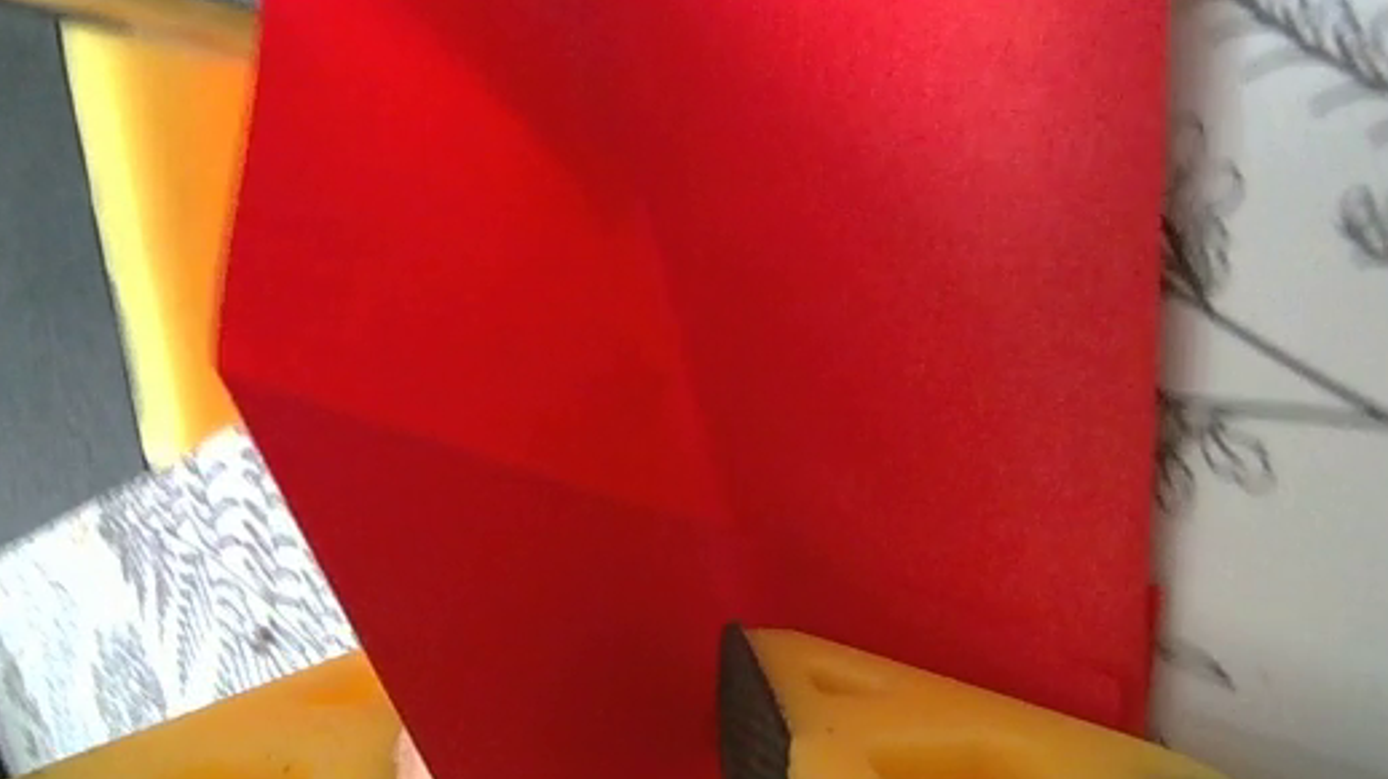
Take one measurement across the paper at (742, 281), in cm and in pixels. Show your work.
True span ≈ 6.7 cm
Edge pixels: (226, 281), (1158, 281)
Apparent span = 1158 − 226 = 932 px
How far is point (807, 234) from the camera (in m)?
0.09
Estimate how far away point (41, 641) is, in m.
0.34
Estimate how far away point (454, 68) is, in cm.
9.3
